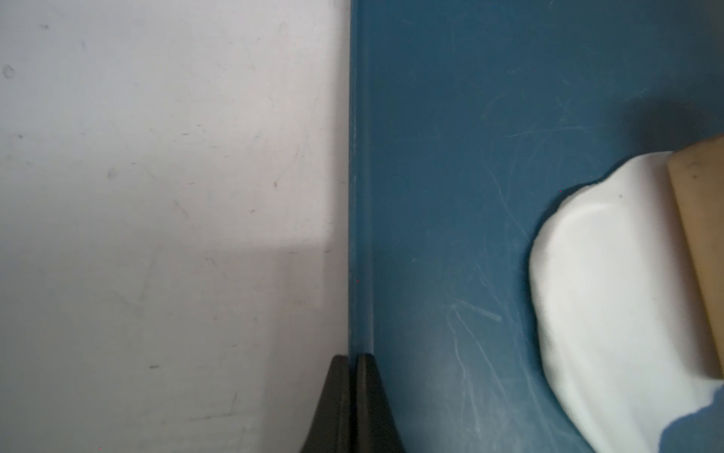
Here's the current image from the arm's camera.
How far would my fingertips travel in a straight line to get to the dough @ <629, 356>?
approximately 4.1 in
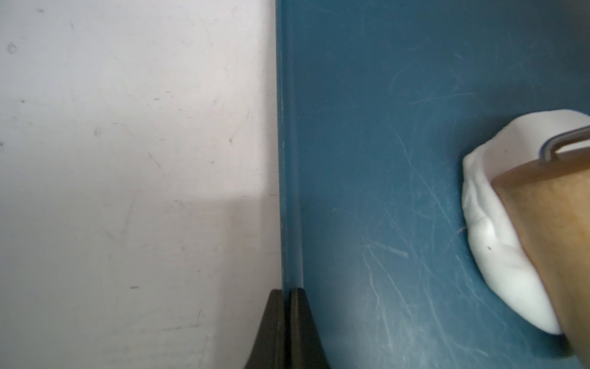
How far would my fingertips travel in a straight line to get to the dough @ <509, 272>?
approximately 3.8 in
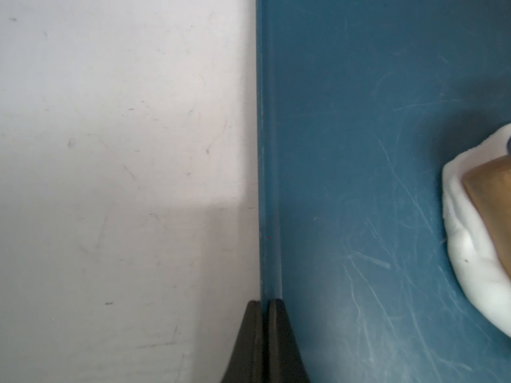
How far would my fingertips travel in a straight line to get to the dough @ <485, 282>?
approximately 3.6 in
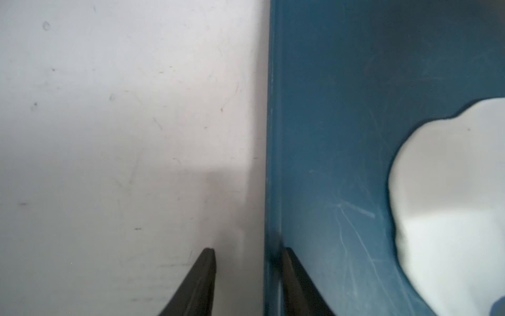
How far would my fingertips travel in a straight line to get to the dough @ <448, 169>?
approximately 4.7 in
